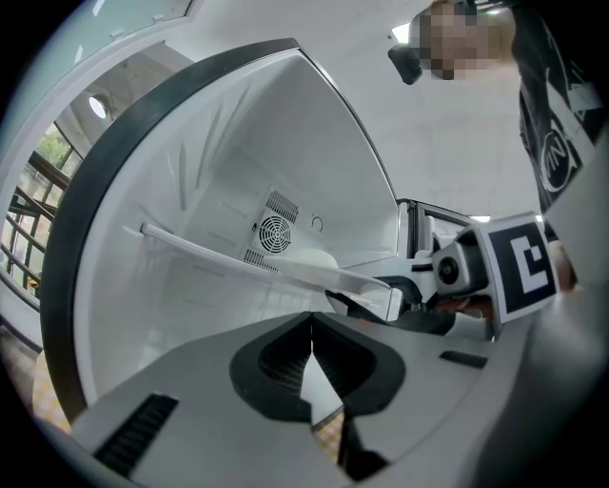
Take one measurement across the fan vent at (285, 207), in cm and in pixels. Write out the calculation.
True size ≈ 8.0 cm
Edges: (269, 197), (296, 215)
Size in pixels = √((296 - 269)² + (215 - 197)²) = 32 px
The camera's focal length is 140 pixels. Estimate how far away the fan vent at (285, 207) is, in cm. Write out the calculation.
Depth = focal length · true size / size in pixels = 140 · 8.0 / 32 = 35.0 cm
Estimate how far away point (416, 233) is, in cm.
27.5
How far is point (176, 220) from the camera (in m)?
0.151
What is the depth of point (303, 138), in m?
0.211
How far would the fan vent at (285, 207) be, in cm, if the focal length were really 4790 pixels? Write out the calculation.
Depth = focal length · true size / size in pixels = 4790 · 8.0 / 32 = 1197.5 cm
